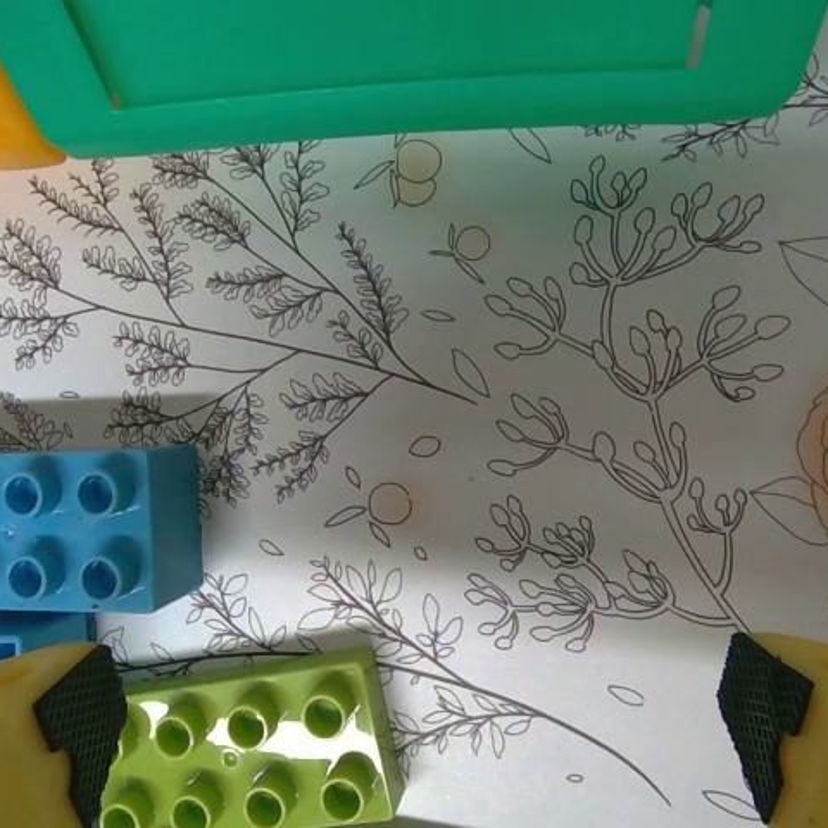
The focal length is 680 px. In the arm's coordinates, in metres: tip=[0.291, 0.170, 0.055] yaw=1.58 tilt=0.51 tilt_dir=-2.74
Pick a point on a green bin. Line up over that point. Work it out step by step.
Green bin: at (373, 114)
Spot straight below the gripper: (464, 596)
Gap right in the picture ≈ -0.008 m
Gap up in the picture ≈ 0.083 m
Picture right, in the arm's axes = (cos(yaw), sin(yaw)) = (cos(1.58), sin(1.58)) = (-0.009, 1.000)
Picture up, in the arm's axes = (-sin(yaw), cos(yaw)) = (-1.000, -0.009)
Move = gap right × picture right + gap up × picture up = -0.008 × (-0.009, 1.000) + 0.083 × (-1.000, -0.009) = (-0.083, -0.009) m
New position = tip + move = (0.291, 0.170) + (-0.083, -0.009) = (0.208, 0.161) m
Length of the move = √((-0.083)² + (-0.009)²) = 0.083 m
Lined up before the move (within 0.02 m)? 0.083 ≥ 0.02, so no
